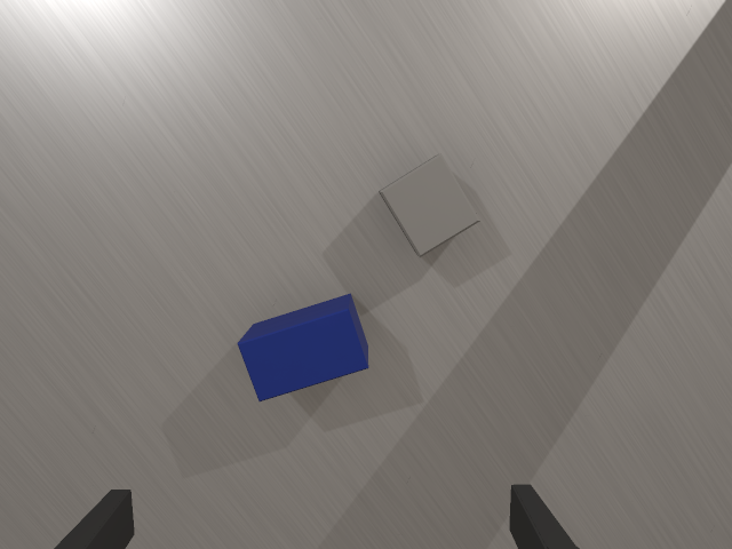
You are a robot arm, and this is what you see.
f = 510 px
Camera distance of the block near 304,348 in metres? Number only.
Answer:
0.303
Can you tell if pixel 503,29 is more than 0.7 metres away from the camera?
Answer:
No.
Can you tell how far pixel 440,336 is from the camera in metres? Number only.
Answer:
0.350
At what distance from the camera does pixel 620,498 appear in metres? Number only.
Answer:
0.370
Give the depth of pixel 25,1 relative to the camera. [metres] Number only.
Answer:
0.316
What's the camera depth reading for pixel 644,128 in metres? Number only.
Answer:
0.328
